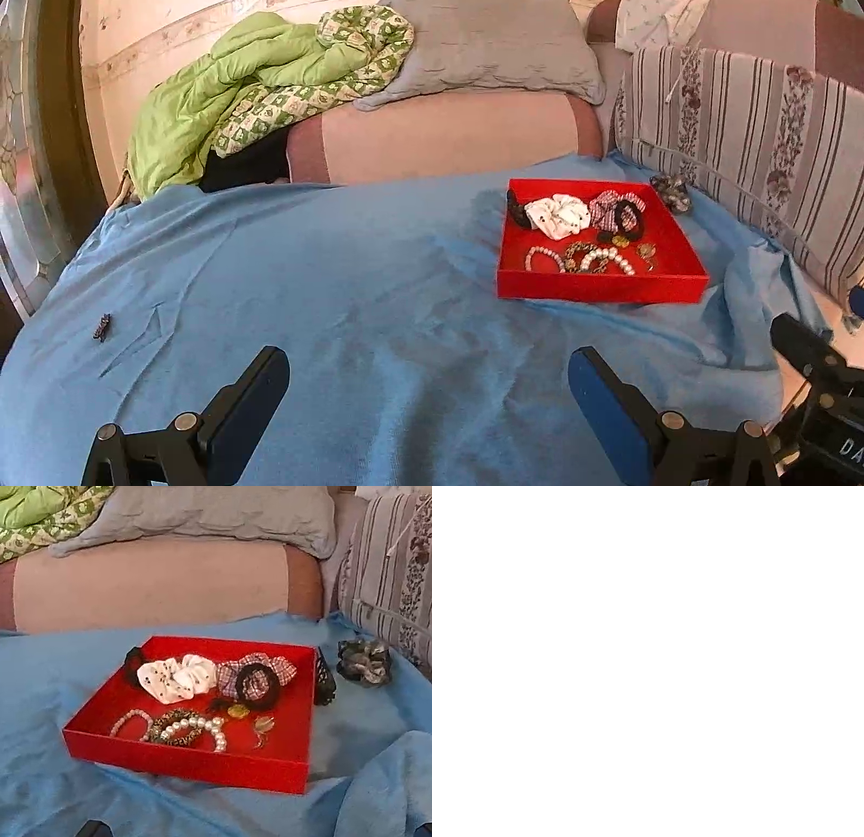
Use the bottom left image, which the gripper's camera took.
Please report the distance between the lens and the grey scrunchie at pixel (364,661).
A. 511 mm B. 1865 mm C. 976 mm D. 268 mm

A. 511 mm

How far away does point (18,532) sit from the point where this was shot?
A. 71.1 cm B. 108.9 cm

A. 71.1 cm

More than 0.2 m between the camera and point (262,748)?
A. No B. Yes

B. Yes

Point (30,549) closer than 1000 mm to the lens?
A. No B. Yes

B. Yes

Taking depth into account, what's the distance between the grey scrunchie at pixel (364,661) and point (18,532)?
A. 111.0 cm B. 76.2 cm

B. 76.2 cm

